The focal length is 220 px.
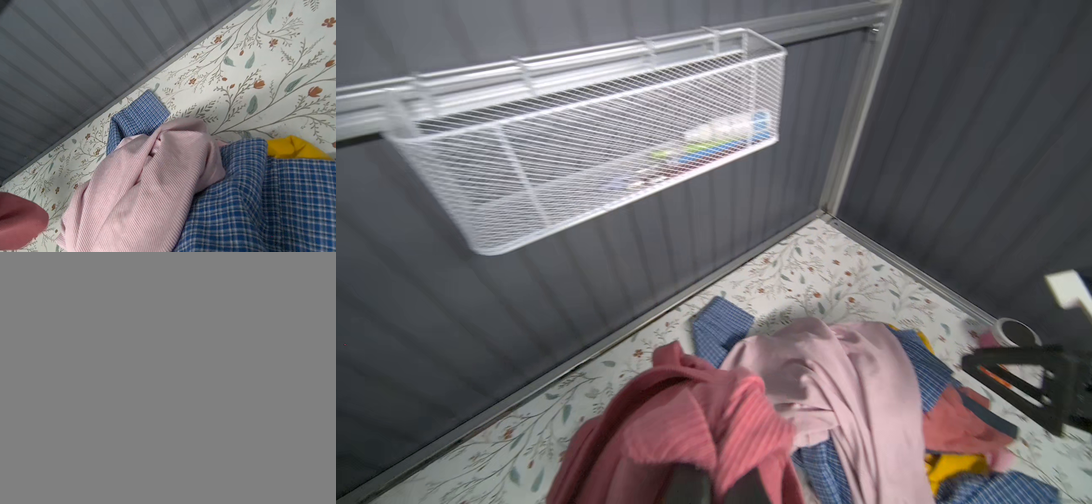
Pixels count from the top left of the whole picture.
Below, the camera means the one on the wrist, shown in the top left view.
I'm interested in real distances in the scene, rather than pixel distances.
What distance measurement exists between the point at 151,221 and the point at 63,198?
415 mm

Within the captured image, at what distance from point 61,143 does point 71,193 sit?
0.184m

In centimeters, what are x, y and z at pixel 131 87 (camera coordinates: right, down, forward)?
(-9.7, -9.0, 58.5)

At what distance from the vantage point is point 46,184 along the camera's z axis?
567 mm

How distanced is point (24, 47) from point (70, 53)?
0.091m

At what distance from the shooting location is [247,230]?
13.8 cm

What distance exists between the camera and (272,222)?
173 millimetres

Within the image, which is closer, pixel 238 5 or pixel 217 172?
pixel 217 172

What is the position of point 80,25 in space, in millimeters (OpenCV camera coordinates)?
(-181, -189, 461)

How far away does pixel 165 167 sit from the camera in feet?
0.655

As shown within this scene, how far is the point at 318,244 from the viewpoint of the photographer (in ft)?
0.534

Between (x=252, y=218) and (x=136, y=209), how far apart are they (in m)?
0.088

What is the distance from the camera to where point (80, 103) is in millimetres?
604

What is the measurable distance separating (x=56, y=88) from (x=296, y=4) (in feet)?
1.720

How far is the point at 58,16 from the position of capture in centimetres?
44.1

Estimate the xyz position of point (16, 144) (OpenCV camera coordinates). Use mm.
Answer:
(-478, 55, 669)

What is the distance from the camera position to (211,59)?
44.3 centimetres

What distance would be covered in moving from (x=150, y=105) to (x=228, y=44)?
0.183 metres

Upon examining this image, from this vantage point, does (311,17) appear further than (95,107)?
No

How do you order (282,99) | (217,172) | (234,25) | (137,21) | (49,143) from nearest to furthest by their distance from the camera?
(217,172)
(282,99)
(234,25)
(137,21)
(49,143)

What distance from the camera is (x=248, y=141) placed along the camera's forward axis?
213 mm

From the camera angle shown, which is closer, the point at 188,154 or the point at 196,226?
the point at 196,226

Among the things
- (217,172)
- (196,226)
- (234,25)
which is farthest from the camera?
(234,25)
